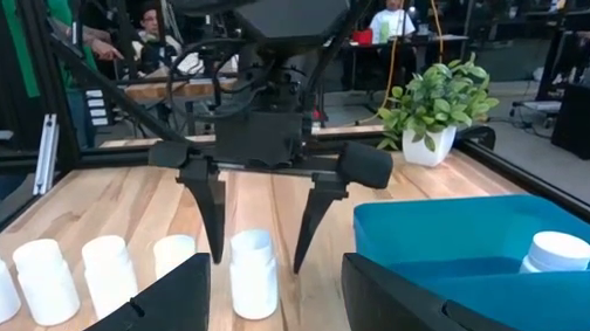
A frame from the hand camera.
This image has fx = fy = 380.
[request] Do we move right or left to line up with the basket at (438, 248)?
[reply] Right
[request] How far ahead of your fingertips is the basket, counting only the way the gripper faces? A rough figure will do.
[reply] 0.26 m
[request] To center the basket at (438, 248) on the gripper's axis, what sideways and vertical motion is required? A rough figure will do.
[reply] Right by 0.19 m, down by 0.12 m
